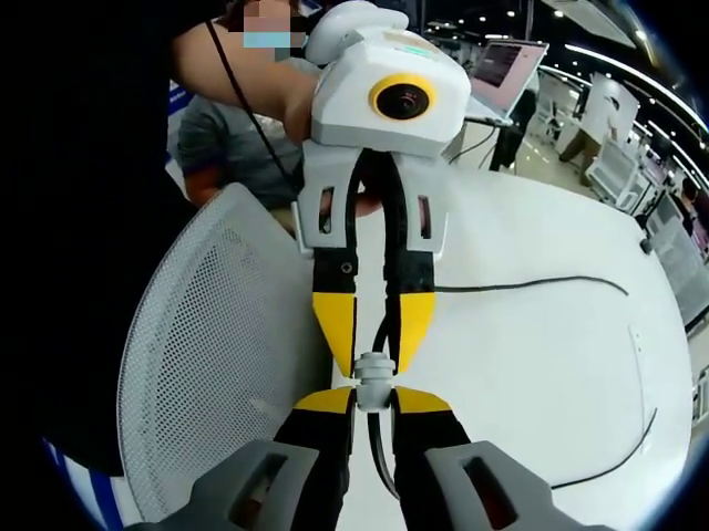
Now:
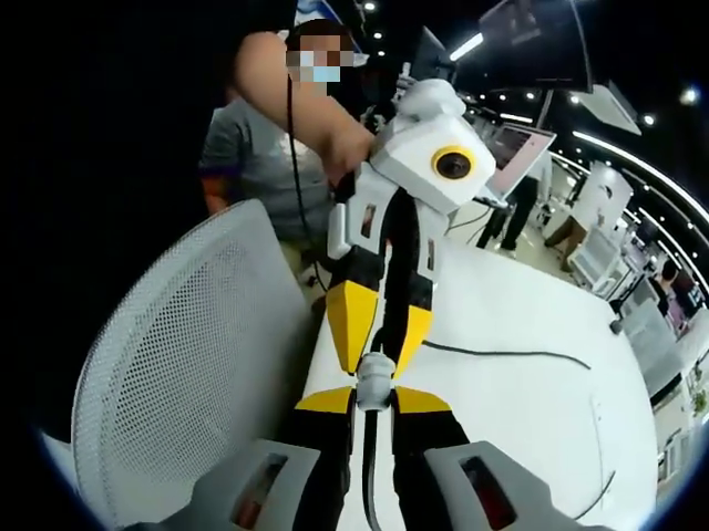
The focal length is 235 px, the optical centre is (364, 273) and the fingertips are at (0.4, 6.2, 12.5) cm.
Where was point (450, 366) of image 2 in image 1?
[481, 308]
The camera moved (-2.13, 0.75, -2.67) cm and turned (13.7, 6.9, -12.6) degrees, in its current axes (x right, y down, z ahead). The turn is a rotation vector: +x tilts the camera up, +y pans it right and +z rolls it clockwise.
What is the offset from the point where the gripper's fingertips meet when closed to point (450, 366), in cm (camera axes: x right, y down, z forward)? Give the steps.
Same point in image 1: (481, 308)
Lens distortion: too large to triangulate
Estimated depth ≈ 30.4 cm
Right of the camera ≈ 12.4 cm
Down from the camera ≈ 13.4 cm
Offset = (right, down, depth) - fingertips = (12.4, 13.4, 30.4) - (0.4, 6.2, 12.5) = (12.0, 7.2, 17.9) cm
Would the fingertips close on that exact spot? no
